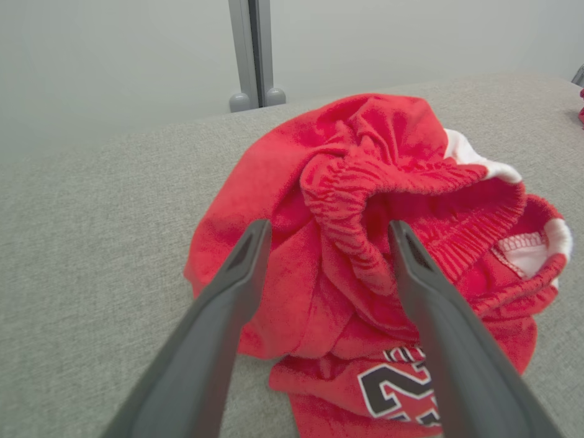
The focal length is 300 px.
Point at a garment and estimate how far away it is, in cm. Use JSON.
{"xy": [360, 165], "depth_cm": 10.8}
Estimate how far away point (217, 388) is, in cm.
6.3
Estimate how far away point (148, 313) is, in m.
0.148
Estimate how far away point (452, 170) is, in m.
0.124
